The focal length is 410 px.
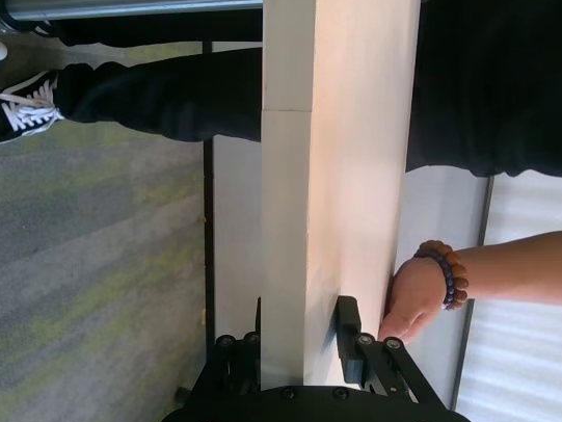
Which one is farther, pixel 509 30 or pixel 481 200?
pixel 481 200

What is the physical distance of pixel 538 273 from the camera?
1.404 feet

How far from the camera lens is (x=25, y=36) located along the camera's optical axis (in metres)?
0.826

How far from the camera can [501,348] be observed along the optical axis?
138.5cm

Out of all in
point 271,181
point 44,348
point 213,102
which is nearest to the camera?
point 271,181

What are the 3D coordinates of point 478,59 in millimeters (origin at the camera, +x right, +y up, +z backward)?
(236, 181, -482)

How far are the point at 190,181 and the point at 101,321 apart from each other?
0.557 metres

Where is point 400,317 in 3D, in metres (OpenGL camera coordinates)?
(0.124, -0.110, -0.428)

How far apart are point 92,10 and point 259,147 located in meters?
1.124

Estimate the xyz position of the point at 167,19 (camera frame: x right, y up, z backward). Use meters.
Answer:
(-0.201, 0.341, -0.712)

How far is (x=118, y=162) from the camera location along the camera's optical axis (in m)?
1.129

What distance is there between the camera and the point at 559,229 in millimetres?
1203

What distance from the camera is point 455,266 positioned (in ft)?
1.451

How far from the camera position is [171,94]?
712 millimetres

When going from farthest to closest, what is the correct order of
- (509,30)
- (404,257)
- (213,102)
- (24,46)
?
(404,257) > (24,46) > (213,102) > (509,30)

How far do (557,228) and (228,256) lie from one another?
1113mm

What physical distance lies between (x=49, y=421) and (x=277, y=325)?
1.167 m

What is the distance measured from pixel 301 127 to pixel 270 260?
4.0cm

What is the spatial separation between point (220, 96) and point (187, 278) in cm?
100.1

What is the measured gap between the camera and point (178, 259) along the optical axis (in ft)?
4.813

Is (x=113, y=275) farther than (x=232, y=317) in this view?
No

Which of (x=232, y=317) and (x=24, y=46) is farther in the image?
(x=232, y=317)

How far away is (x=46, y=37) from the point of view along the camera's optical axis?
86.8 centimetres
